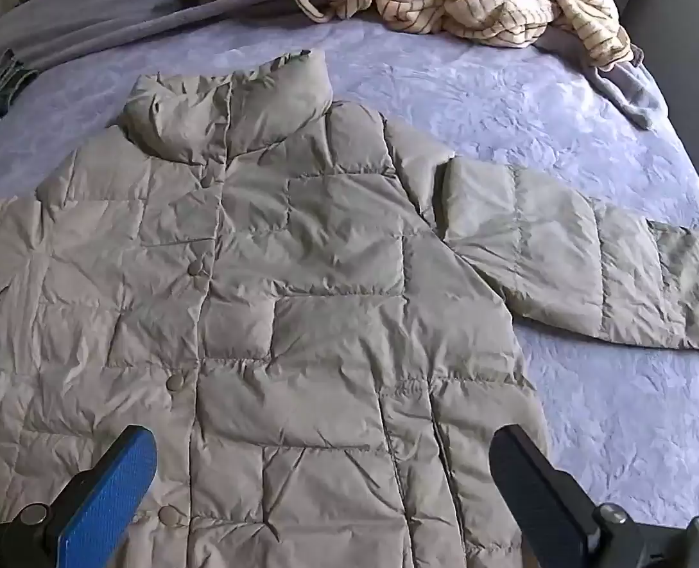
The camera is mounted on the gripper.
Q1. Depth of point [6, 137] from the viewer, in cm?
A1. 43.7

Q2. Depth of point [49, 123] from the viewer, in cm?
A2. 44.3

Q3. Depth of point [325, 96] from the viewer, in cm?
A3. 38.2

